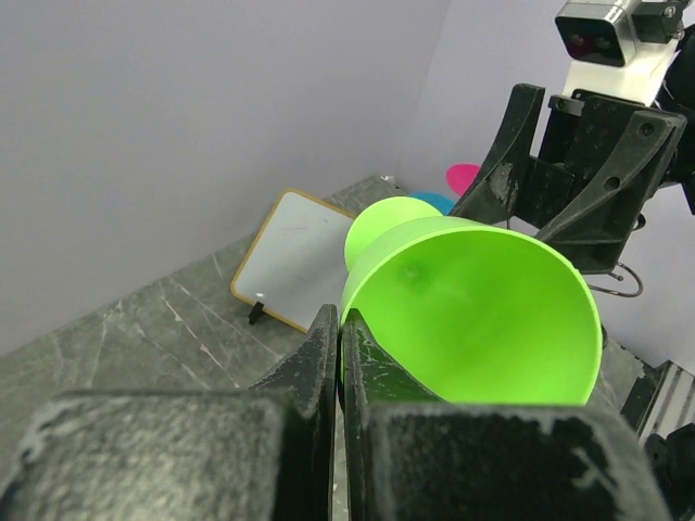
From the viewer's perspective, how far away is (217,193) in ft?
2.342

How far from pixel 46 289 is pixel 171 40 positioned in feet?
1.238

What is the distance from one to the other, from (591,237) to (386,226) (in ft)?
0.432

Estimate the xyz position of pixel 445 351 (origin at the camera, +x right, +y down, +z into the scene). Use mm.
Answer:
(45, 40, 193)

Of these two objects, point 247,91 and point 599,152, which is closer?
point 599,152

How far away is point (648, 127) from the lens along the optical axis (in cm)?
23.4

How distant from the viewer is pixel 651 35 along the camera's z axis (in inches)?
9.38

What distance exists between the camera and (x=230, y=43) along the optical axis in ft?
1.835

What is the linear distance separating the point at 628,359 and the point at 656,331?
77 millimetres

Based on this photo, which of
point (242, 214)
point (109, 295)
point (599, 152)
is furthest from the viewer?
point (242, 214)

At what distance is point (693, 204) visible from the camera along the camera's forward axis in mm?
330

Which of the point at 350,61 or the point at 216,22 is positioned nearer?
the point at 216,22

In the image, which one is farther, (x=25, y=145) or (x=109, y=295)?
(x=109, y=295)

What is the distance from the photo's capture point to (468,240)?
0.567 feet

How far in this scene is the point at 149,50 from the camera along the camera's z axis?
1.605ft

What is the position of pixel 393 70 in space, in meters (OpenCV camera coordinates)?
(0.093, -0.380, 0.833)

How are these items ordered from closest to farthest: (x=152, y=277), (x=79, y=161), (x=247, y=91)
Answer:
(x=79, y=161) → (x=247, y=91) → (x=152, y=277)

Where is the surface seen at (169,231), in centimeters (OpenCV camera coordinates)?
(-28.7, -5.1, 68.9)

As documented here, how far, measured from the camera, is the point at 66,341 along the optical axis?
0.632 metres

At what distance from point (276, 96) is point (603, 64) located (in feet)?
1.667

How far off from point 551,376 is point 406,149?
95.1cm

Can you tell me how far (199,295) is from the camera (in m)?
0.730

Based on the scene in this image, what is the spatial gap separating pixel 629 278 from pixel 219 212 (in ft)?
2.532
